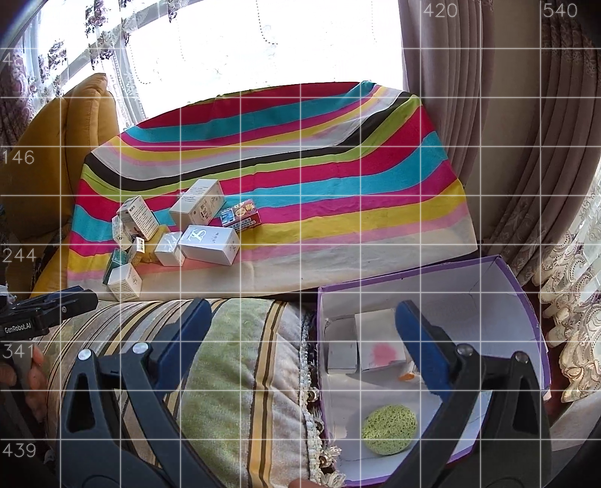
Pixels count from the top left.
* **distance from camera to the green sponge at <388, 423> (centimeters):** 21.4
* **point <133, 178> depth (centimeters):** 51.3
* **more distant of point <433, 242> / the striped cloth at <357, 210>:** striped cloth at <357, 210>
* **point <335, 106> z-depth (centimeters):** 62.9
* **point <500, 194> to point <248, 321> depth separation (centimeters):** 49.0
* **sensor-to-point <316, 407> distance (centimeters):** 17.5
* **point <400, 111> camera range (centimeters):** 42.3
